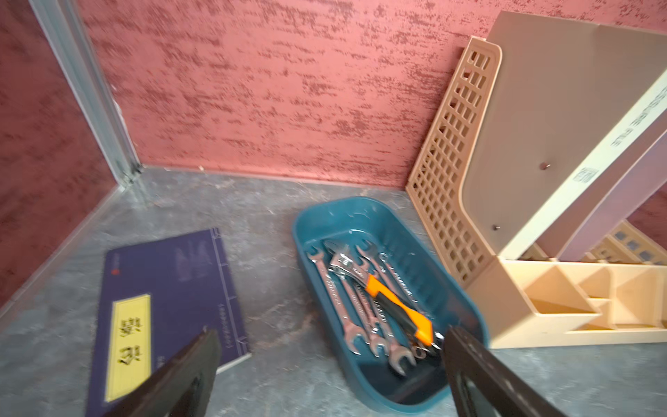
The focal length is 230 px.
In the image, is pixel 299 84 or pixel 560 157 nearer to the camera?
pixel 560 157

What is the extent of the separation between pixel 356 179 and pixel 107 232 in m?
0.445

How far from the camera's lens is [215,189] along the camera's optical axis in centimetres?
43.3

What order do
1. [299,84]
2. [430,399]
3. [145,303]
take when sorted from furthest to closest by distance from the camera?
[299,84] → [145,303] → [430,399]

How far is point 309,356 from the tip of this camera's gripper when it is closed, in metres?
0.203

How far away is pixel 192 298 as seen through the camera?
27.8 centimetres

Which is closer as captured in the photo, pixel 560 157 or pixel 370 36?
pixel 560 157

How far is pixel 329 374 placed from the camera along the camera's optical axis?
256 millimetres

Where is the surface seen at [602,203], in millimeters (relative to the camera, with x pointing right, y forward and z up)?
(294, 253, 3)

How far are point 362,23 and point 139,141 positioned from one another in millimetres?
454

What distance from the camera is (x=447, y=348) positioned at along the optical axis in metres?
0.092

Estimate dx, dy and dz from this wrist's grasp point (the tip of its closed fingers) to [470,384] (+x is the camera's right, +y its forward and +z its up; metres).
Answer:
(0.047, -0.016, -0.006)

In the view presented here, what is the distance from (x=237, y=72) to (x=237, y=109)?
6.0cm

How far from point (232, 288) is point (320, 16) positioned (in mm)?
390

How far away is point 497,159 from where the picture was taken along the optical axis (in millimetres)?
303

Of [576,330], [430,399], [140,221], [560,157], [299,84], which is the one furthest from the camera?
[299,84]

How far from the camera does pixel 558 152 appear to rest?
9.16 inches

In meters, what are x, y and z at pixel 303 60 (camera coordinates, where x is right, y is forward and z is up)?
(-0.047, 0.391, 0.228)

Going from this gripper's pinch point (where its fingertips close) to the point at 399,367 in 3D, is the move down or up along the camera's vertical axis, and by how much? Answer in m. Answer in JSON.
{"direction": "down", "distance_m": 0.120}

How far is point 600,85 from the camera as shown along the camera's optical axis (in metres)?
0.202

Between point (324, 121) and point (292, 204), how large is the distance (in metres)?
0.163

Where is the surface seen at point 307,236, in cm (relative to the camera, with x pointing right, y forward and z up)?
(-3.7, 36.0, -4.4)

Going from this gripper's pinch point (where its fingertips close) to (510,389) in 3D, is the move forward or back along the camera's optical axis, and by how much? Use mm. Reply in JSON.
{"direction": "back", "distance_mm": 32}

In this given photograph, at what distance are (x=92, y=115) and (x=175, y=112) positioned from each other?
120 millimetres

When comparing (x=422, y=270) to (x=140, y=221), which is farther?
(x=140, y=221)

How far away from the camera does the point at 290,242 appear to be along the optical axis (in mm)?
378

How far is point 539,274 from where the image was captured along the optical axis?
310 millimetres
